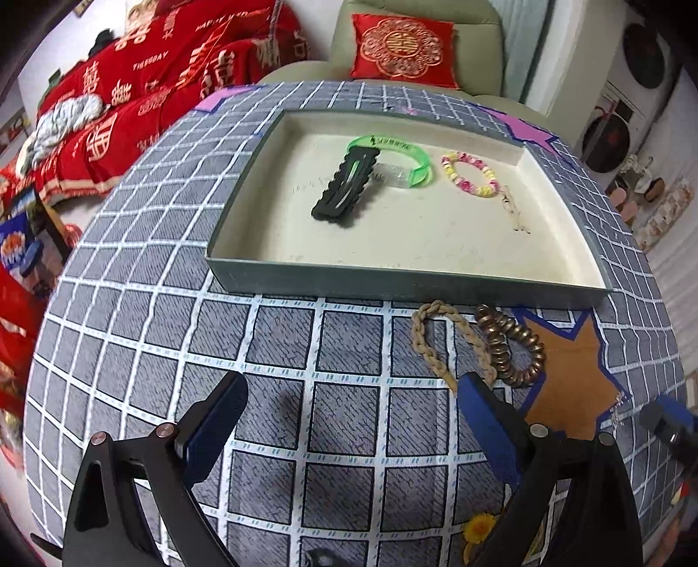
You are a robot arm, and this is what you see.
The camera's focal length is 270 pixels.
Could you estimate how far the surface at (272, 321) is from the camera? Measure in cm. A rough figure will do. 15 cm
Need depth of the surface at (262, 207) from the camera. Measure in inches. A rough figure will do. 7 in
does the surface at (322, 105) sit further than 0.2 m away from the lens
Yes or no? yes
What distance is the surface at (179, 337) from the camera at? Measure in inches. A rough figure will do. 6 in
